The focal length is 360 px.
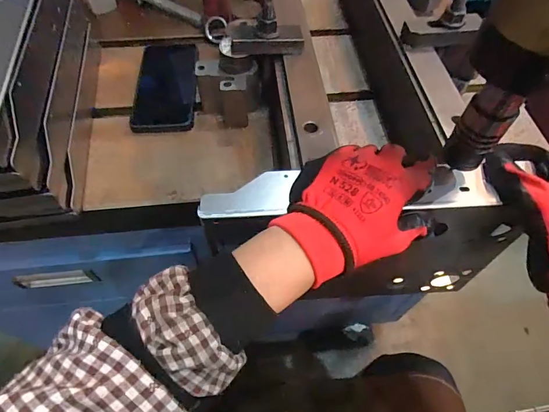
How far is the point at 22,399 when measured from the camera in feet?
0.587

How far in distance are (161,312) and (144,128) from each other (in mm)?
310

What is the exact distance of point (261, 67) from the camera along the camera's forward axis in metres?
0.445

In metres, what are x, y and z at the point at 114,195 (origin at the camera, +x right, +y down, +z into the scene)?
(-0.183, -0.012, 0.410)

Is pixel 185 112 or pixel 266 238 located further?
pixel 185 112

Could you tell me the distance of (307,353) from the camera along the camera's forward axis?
1.031m

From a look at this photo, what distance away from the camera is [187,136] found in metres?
0.453

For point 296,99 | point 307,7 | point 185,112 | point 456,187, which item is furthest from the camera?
point 307,7

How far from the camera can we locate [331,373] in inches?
40.42

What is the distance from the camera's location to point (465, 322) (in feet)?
3.286

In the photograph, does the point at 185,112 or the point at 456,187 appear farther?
the point at 185,112

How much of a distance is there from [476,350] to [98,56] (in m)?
1.111

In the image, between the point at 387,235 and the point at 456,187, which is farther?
the point at 456,187

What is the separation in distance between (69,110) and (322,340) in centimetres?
88.9

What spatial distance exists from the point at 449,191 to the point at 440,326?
86.6 centimetres

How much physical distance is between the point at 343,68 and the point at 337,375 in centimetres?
85.1

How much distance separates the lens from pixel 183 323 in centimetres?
21.0

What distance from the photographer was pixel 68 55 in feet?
1.416

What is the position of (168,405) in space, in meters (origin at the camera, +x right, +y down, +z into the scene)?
(-0.059, 0.110, 0.199)

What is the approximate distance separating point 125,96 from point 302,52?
258mm

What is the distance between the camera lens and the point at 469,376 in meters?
0.978

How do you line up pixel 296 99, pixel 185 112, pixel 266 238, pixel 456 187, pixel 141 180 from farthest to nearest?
pixel 185 112 → pixel 141 180 → pixel 296 99 → pixel 456 187 → pixel 266 238

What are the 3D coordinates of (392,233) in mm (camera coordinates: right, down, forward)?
(87, 20, 264)
